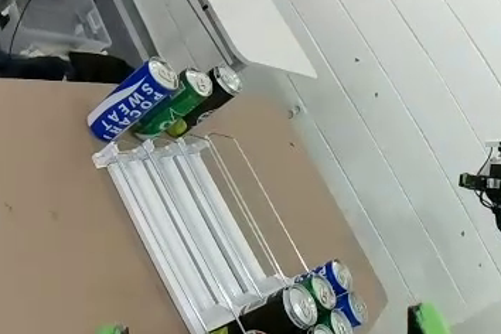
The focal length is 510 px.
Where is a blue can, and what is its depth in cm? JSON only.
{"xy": [153, 82], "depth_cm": 61.6}
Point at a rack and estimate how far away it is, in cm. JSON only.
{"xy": [194, 221], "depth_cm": 73.7}
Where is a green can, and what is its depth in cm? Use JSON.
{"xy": [194, 89], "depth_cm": 69.0}
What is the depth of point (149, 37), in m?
2.704
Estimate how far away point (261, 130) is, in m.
1.110
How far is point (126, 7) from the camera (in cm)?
274.8
